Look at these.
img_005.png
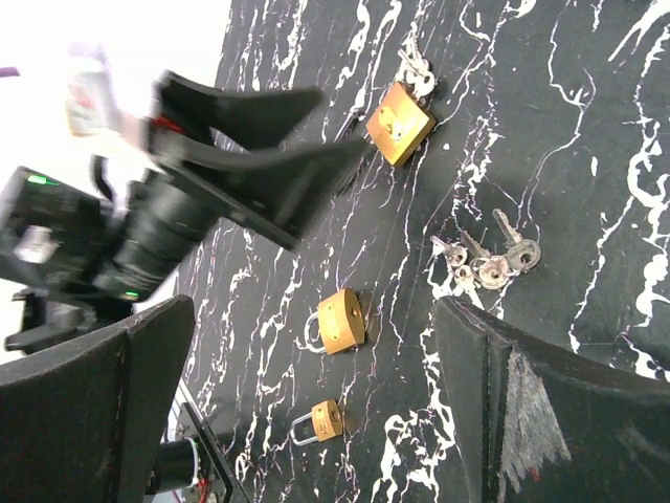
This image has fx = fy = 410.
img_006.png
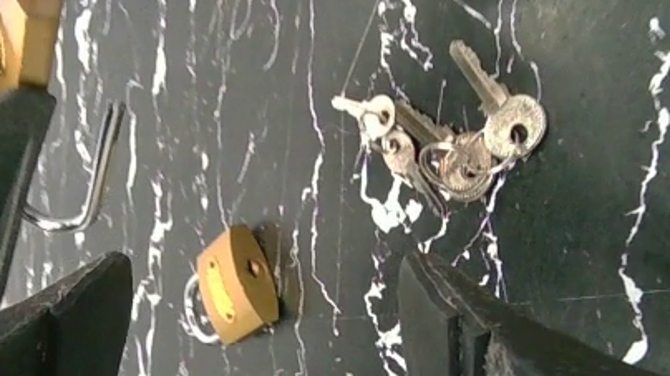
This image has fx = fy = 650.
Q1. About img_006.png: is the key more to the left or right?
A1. right

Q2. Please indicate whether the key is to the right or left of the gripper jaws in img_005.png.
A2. right

